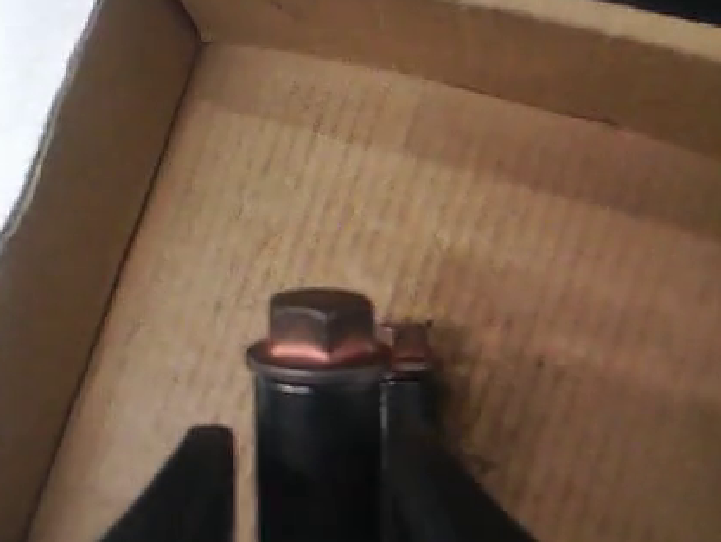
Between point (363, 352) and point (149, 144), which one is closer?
point (363, 352)

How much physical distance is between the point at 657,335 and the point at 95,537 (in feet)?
0.43

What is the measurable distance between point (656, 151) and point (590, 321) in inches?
1.53

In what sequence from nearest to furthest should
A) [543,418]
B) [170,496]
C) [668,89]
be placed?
[170,496], [668,89], [543,418]

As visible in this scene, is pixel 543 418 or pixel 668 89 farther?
pixel 543 418

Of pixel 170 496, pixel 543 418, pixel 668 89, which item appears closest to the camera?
pixel 170 496

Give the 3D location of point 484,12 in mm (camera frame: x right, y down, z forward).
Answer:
(23, -48, 159)

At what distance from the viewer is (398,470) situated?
106 mm

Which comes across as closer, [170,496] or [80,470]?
[170,496]

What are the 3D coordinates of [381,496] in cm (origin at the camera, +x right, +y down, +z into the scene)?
(0.3, 2.9, 11.0)

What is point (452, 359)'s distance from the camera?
188 mm

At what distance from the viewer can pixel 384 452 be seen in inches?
4.56

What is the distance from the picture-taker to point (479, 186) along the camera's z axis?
19.1 centimetres

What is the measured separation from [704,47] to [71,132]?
0.12 meters

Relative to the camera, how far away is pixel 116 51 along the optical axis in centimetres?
17.8

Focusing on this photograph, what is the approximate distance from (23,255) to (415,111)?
0.09m

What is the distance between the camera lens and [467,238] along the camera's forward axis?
19.0 cm

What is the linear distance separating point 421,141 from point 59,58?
9.5cm

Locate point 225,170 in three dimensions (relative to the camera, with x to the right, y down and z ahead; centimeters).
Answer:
(-3.2, -2.4, 20.0)

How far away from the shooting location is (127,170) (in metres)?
0.19

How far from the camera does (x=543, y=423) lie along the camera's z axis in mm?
183

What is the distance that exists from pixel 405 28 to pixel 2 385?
0.369 feet

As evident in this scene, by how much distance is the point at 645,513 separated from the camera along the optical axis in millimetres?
179
